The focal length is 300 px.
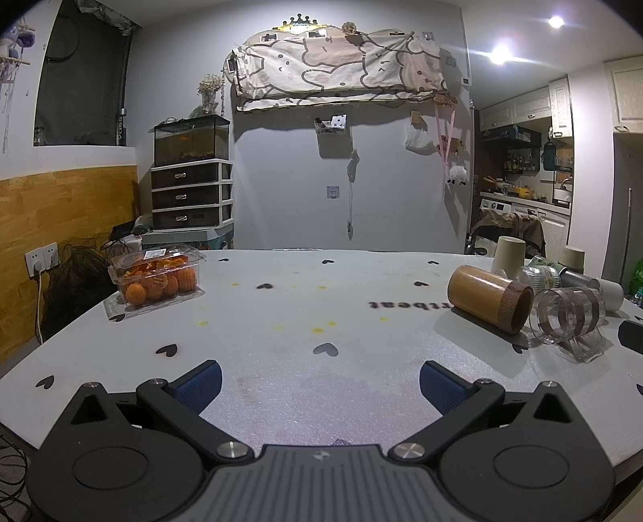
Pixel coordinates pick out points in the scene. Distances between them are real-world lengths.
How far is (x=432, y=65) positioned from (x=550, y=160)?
6.826ft

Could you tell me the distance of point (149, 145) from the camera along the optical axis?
1.196 metres

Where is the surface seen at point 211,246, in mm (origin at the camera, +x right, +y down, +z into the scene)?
(-428, -184, 1107)

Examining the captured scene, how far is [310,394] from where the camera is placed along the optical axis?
0.868ft

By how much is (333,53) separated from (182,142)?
76.4 cm

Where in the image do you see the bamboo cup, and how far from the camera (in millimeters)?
(488,299), 359 millimeters

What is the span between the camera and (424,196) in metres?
1.251

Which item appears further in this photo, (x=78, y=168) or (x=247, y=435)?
(x=78, y=168)

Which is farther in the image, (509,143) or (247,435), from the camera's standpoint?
(509,143)

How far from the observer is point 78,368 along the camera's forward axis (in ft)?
0.869

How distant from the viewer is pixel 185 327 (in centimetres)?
37.5

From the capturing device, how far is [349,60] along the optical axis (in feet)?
3.334

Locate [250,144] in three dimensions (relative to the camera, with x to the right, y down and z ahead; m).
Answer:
(-0.320, -0.671, 1.205)

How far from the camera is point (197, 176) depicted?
41.74 inches

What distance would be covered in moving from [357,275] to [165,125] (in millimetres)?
1092

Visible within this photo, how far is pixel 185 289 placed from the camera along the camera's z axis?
49.1 centimetres

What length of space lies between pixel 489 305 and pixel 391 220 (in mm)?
1010

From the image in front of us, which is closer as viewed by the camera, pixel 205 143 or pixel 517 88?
pixel 205 143
